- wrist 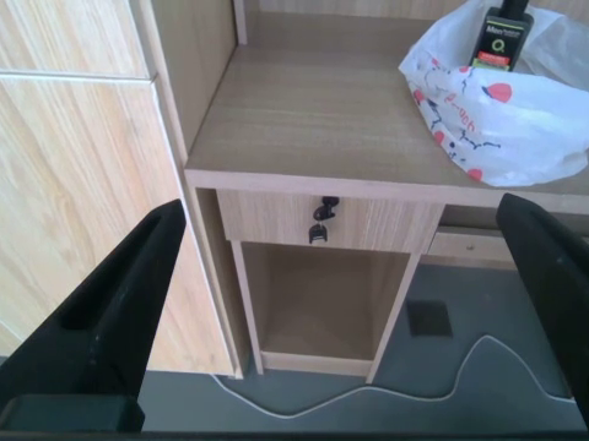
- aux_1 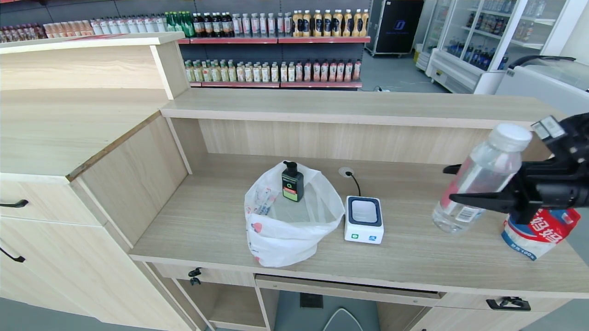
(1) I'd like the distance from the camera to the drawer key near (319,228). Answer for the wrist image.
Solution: 20.7 in
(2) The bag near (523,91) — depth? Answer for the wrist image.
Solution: 16.8 in
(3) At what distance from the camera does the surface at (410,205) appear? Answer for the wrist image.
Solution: 20.1 in
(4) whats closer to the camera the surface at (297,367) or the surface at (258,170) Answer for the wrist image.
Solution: the surface at (258,170)
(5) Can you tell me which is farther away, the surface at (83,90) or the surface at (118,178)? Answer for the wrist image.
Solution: the surface at (118,178)
